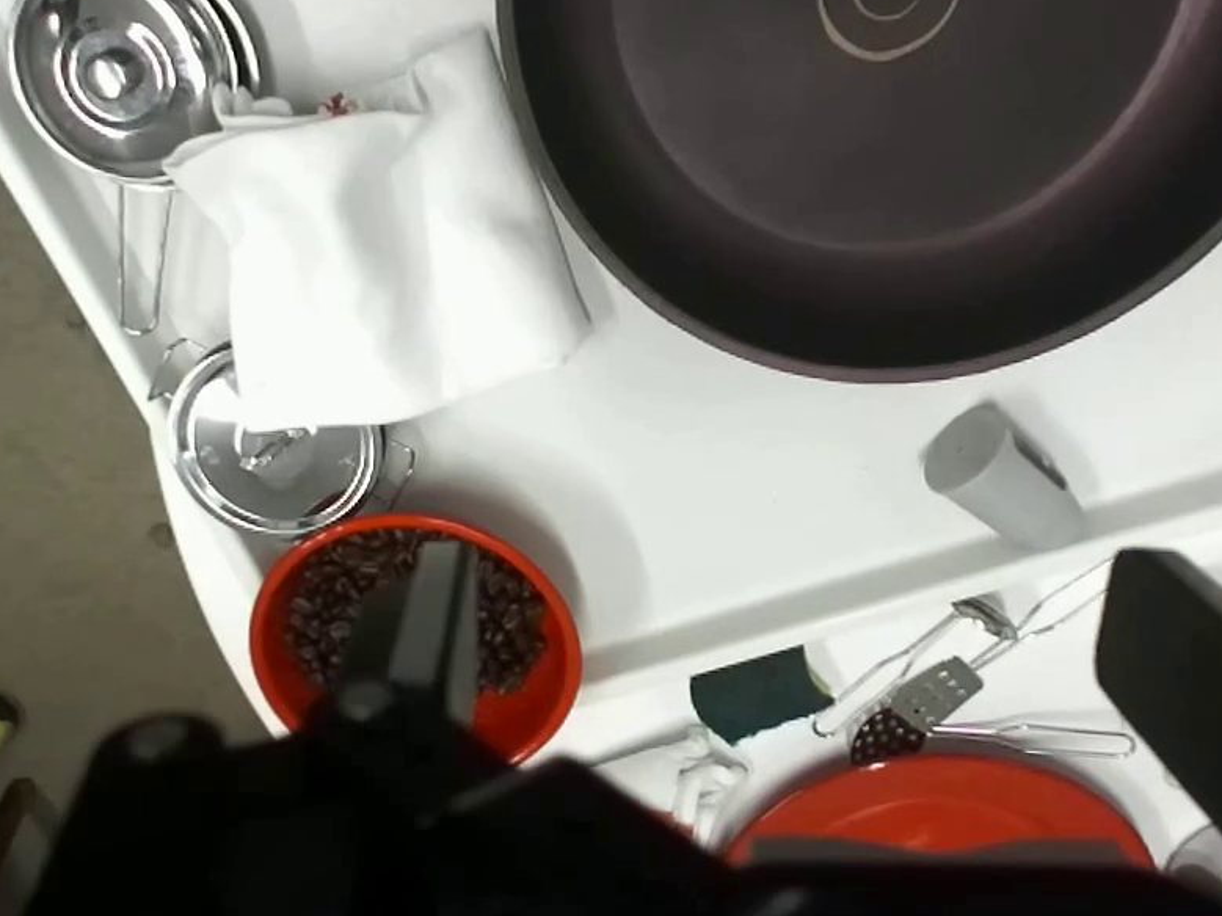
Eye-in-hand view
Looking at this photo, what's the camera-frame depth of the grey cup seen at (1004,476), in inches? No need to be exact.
20
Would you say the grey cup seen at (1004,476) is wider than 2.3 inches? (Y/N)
N
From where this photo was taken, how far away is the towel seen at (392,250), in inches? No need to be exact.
19
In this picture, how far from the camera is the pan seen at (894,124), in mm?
487
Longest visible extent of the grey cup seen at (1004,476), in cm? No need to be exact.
8
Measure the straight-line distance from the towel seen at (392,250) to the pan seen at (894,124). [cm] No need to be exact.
22
